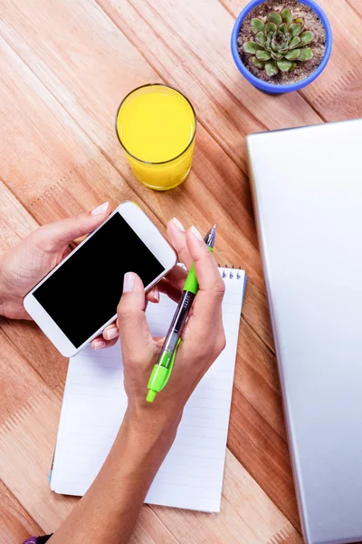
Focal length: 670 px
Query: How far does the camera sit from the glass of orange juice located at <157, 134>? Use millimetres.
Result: The camera is 579 millimetres from the glass of orange juice located at <157, 134>.
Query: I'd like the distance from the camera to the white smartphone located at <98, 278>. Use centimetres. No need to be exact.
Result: 56 centimetres or so.
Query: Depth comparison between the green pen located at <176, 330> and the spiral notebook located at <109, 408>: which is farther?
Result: The more distant is the spiral notebook.
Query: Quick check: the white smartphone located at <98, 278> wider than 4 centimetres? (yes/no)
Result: Yes
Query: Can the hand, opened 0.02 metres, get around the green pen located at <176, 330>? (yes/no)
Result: Yes
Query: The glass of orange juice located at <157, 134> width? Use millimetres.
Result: It measures about 66 millimetres.
